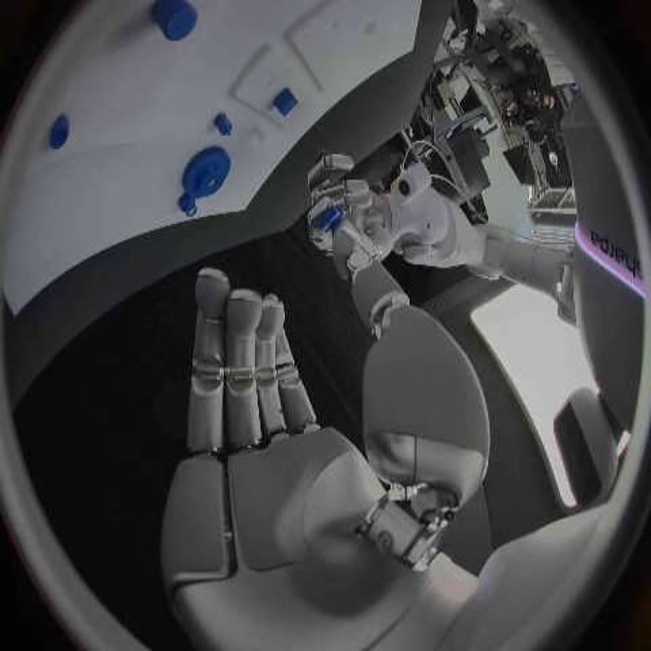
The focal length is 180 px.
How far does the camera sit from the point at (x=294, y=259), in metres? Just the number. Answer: 1.397
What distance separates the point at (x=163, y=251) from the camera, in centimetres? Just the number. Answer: 21.7
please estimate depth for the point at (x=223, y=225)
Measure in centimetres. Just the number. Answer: 32.3
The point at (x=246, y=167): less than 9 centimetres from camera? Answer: No.
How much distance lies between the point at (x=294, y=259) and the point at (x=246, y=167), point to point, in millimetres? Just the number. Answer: 1204
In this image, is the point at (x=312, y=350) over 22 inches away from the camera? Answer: Yes.
